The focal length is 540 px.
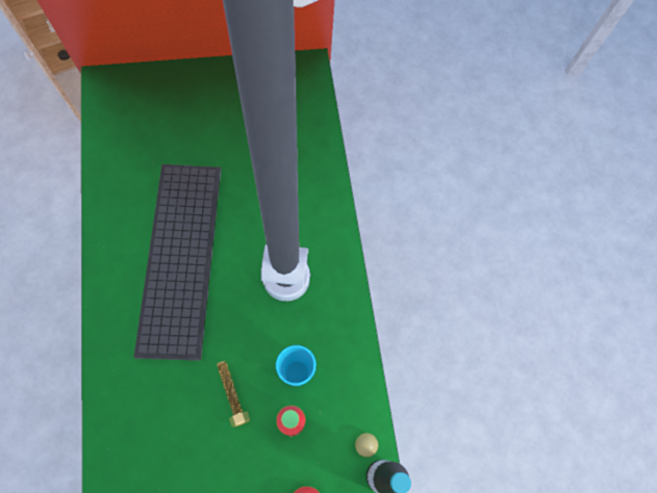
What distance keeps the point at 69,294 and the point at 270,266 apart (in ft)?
4.288

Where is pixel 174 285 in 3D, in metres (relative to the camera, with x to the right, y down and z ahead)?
(-0.319, 0.081, 1.119)

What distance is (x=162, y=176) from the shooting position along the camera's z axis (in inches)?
47.67

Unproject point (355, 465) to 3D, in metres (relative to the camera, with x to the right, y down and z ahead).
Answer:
(0.052, 0.425, 1.023)

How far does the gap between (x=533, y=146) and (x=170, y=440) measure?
6.405 ft

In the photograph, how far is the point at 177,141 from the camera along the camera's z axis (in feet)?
4.132

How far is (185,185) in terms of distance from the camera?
3.943ft

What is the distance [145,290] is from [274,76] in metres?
0.743

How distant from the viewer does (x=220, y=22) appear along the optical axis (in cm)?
125.2

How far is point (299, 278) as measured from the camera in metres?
1.034

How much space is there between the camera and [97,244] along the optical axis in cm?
116.1

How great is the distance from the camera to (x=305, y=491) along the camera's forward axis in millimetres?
959

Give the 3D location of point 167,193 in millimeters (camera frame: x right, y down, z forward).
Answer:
(-353, -114, 1193)

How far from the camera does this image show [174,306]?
110.3 centimetres

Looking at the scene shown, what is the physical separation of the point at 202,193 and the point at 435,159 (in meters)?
1.340

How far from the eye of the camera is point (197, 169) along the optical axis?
1218mm
